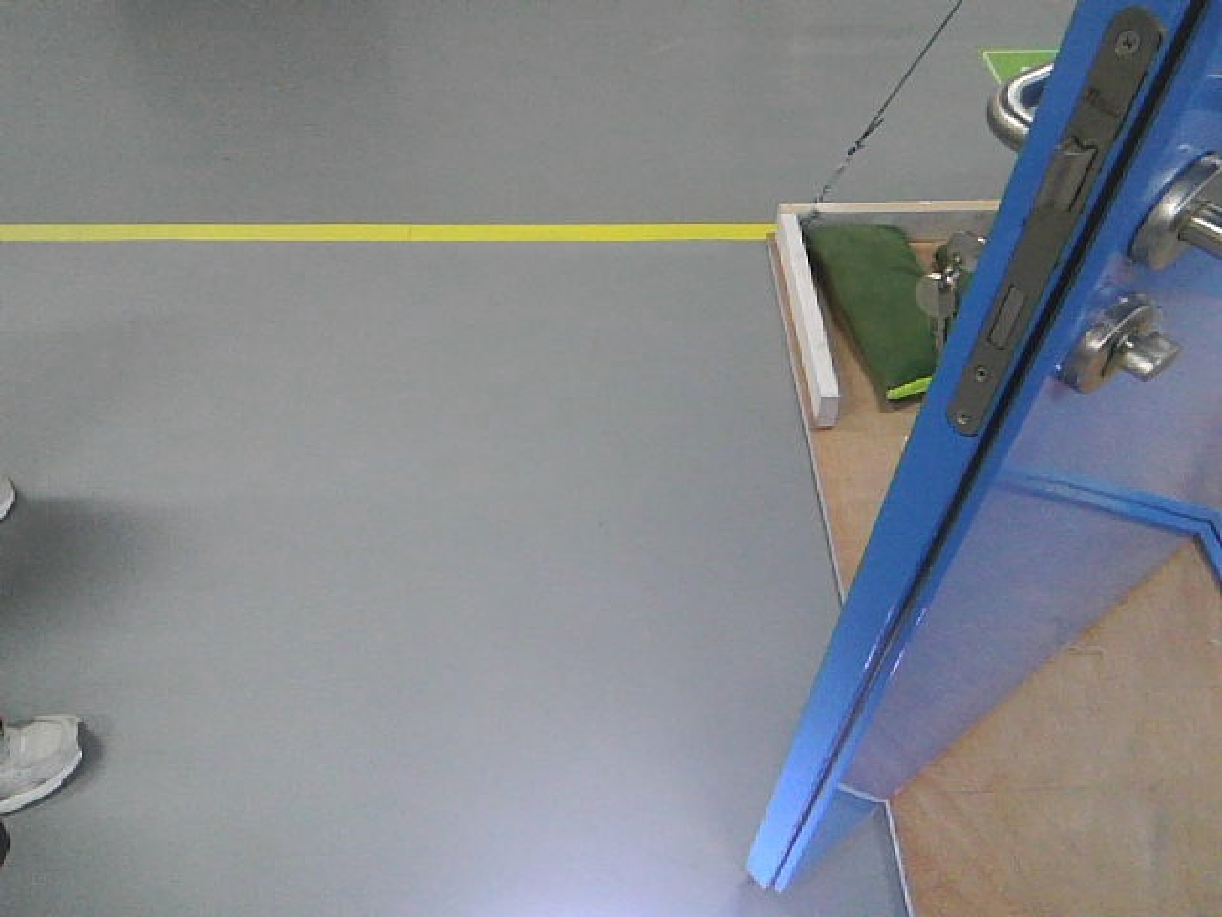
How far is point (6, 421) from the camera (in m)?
1.71
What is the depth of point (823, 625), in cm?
144.1
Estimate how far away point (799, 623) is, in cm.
144.4
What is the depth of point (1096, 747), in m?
1.30
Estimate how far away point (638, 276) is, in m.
1.95
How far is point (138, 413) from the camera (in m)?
1.76
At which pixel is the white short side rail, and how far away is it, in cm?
(804, 298), 179.4 cm
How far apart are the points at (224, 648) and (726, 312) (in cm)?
109.0
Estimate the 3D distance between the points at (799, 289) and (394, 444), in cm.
81.4
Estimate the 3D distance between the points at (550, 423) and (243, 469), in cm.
54.5
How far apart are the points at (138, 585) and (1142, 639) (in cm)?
155.4
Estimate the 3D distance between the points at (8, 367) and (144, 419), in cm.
30.3
